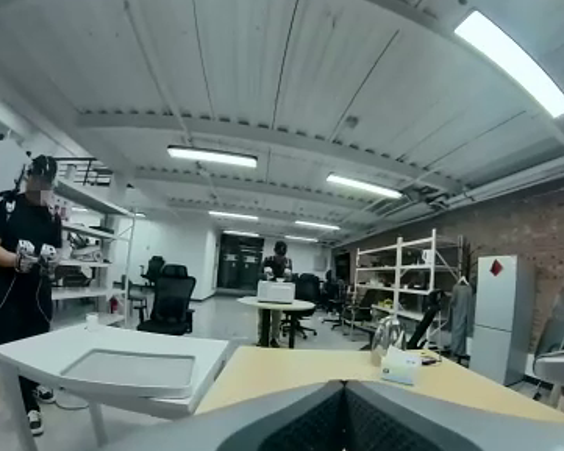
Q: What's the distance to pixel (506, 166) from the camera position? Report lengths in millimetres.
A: approximately 2393 mm
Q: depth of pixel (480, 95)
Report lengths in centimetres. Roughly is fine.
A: approximately 163 cm
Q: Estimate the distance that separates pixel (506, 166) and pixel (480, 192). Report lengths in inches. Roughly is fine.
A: approximately 23 in
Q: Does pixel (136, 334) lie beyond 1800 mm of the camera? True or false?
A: false
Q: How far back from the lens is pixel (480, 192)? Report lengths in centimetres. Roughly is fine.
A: approximately 259 cm
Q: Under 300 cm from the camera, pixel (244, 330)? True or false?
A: false
